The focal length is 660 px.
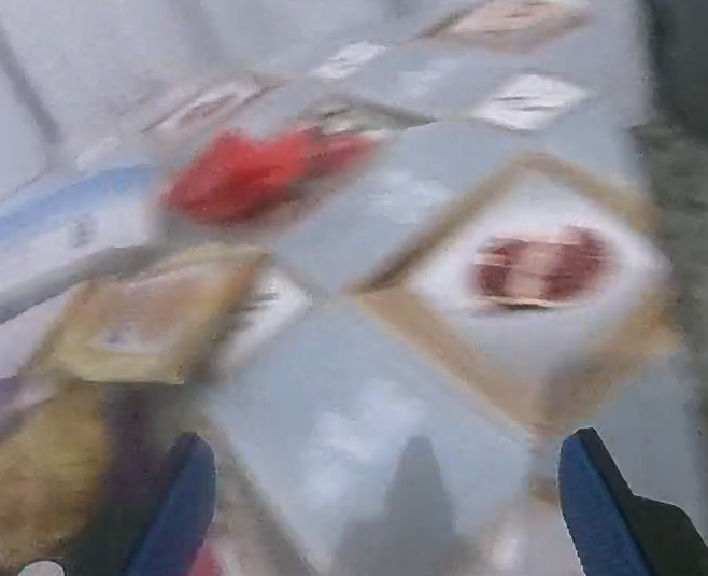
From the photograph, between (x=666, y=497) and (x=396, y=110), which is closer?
(x=666, y=497)

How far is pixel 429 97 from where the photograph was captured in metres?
0.417

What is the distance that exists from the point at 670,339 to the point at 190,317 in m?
0.208

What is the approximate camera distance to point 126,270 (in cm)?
36.4

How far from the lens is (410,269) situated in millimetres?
293

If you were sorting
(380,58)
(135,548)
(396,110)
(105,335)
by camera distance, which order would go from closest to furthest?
(135,548)
(105,335)
(396,110)
(380,58)

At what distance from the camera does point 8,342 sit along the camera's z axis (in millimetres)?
356

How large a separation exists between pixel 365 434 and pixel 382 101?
272 mm

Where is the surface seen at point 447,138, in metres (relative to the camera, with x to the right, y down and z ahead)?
(0.053, -0.085, 0.368)

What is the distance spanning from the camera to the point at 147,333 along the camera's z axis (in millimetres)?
302

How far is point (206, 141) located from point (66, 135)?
1101mm

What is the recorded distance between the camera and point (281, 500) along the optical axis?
225 mm

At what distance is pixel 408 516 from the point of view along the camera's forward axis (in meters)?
0.202

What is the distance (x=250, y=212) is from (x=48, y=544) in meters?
0.222

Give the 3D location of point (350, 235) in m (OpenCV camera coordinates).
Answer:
(-0.002, -0.027, 0.333)

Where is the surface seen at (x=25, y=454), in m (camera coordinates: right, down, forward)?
(-0.155, 0.078, 0.276)

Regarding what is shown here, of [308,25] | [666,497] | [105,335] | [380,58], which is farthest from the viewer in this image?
[308,25]

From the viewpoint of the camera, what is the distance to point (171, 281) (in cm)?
32.6

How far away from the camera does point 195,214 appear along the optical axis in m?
0.404

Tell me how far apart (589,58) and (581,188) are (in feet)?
0.479

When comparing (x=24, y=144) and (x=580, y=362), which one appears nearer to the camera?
(x=580, y=362)

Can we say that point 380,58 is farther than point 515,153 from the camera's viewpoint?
Yes

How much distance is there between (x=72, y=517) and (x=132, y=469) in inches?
1.33
